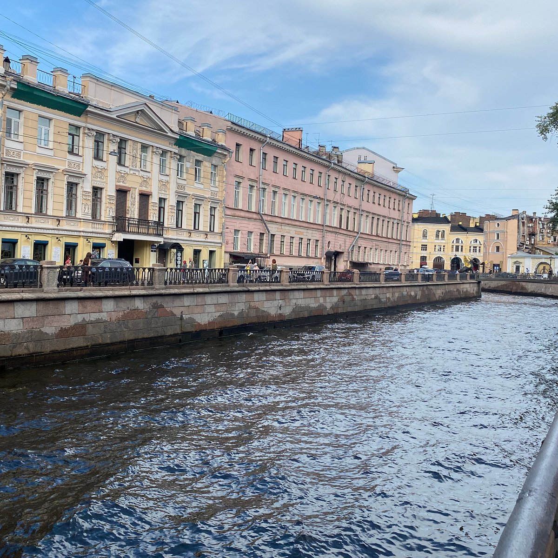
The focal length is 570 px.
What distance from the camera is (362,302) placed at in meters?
33.3

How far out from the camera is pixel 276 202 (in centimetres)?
4153

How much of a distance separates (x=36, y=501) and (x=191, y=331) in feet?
41.5

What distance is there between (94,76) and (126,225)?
7.30 meters

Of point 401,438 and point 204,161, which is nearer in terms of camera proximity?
point 401,438

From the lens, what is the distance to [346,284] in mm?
31219

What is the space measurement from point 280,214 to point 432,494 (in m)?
35.1

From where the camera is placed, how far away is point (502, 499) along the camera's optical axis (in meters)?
7.64

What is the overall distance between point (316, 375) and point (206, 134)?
78.8 feet

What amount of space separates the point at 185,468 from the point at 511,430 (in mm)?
6280

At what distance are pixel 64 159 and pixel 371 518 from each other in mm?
23366

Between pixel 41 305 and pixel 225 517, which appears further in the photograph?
pixel 41 305

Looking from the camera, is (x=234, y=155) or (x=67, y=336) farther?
(x=234, y=155)

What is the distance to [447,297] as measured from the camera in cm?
5019

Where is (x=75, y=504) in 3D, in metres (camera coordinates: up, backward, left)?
(-2.74, -6.89, 2.48)

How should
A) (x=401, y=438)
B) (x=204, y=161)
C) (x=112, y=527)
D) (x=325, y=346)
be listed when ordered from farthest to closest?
(x=204, y=161)
(x=325, y=346)
(x=401, y=438)
(x=112, y=527)

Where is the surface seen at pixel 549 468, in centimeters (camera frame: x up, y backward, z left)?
(-93, -279, -134)

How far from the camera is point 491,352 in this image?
20.2m

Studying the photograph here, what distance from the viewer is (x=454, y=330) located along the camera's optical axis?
2669 cm

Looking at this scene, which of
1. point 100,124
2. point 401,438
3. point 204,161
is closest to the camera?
point 401,438

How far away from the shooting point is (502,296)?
2482 inches

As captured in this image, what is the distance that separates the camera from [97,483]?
7.52 meters

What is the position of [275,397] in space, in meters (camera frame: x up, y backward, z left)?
(-2.60, -12.38, 0.09)
